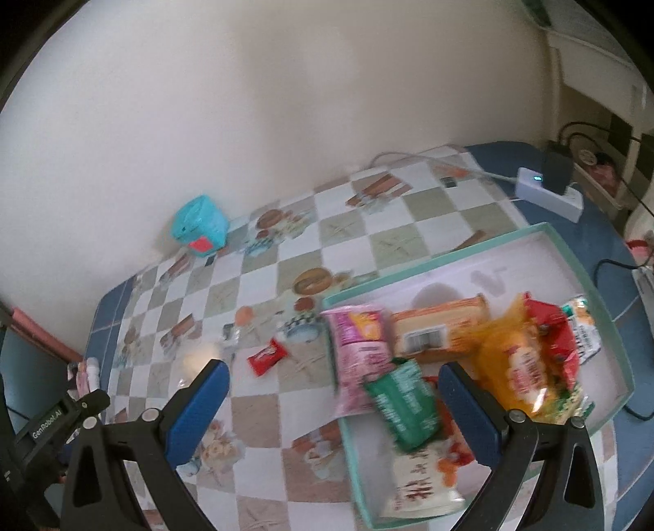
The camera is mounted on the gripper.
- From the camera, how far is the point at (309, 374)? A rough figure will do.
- 254 millimetres.
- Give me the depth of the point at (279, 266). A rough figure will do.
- 354 millimetres.
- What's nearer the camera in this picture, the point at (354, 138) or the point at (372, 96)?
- The point at (372, 96).
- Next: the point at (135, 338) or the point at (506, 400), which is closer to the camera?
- The point at (506, 400).
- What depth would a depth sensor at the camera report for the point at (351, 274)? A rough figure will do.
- 306 millimetres.
